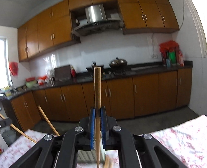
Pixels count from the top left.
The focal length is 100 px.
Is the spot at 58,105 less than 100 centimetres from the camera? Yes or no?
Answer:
No.
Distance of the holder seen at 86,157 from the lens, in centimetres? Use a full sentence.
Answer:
The estimated depth of the holder seen at 86,157 from the camera is 28.8 centimetres.
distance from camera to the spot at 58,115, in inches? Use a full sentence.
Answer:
The z-distance from the camera to the spot at 58,115 is 66.0 inches.
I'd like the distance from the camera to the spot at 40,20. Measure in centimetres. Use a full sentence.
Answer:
The spot at 40,20 lies at roughly 149.2 centimetres from the camera.
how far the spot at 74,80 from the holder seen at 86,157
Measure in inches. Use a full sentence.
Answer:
Measured in 3D, the distance from the spot at 74,80 to the holder seen at 86,157 is 57.4 inches.
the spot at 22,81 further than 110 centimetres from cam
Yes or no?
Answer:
Yes.
